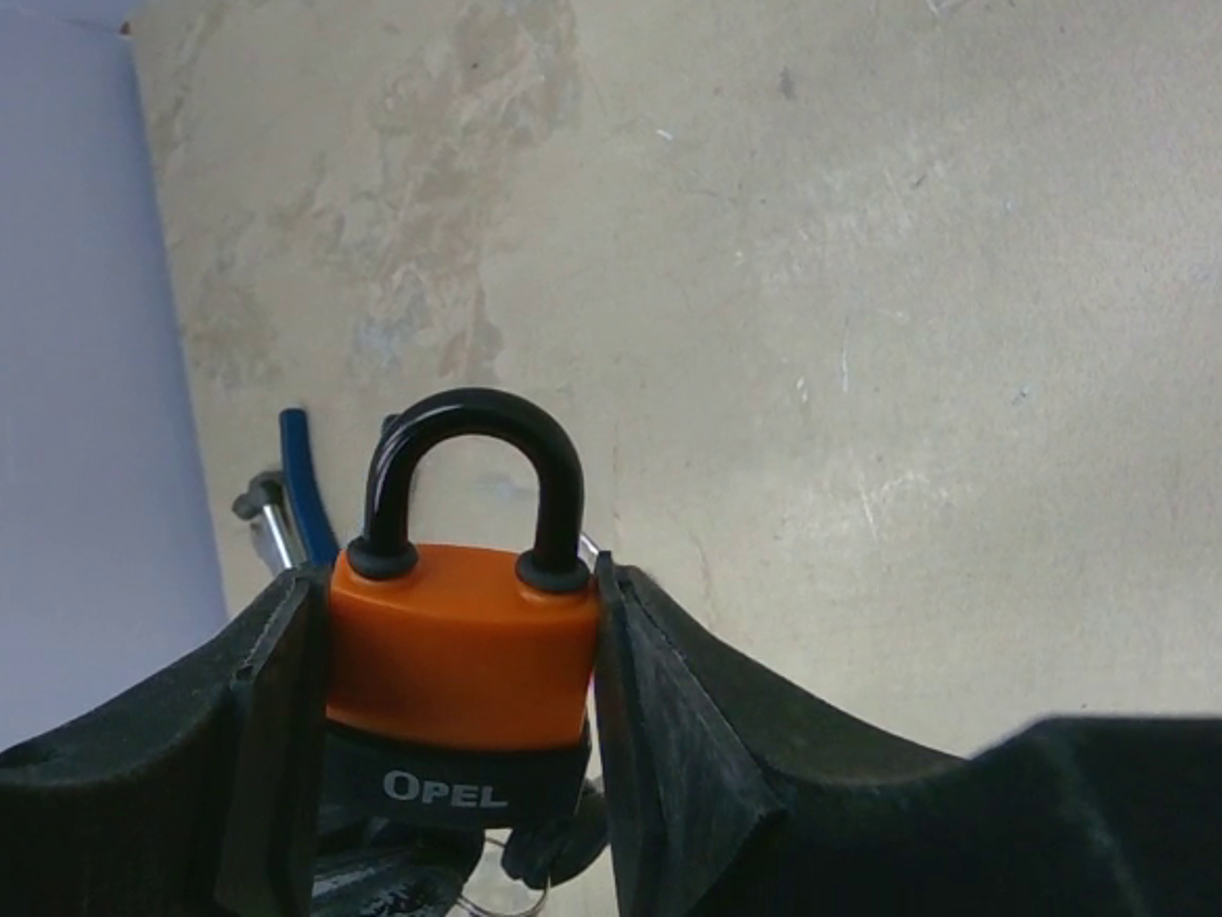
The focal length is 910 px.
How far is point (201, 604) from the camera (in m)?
0.66
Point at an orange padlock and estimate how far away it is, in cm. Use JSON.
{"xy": [465, 622], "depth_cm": 13.0}
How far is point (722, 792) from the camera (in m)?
0.07
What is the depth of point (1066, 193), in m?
0.27
